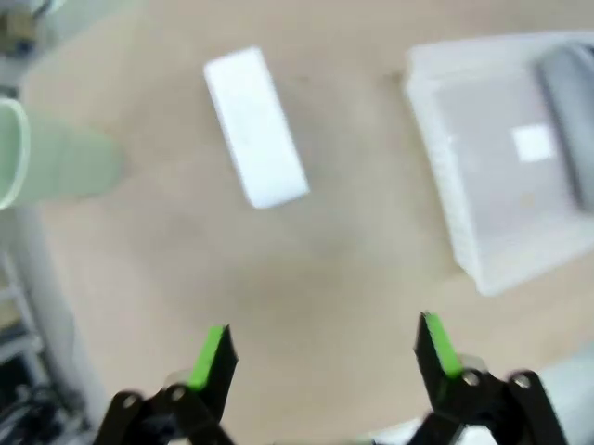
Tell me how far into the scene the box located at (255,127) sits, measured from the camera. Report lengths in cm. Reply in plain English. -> Roughly 26.2 cm from the viewpoint.
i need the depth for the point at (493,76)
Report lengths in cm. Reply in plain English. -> Estimated at 31.0 cm.
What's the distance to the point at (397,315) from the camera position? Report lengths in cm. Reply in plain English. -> It's 34.1 cm away.
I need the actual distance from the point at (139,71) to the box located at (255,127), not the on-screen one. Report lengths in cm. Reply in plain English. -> It's about 19.3 cm.
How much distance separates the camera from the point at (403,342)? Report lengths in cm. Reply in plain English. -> 34.3 cm, roughly.
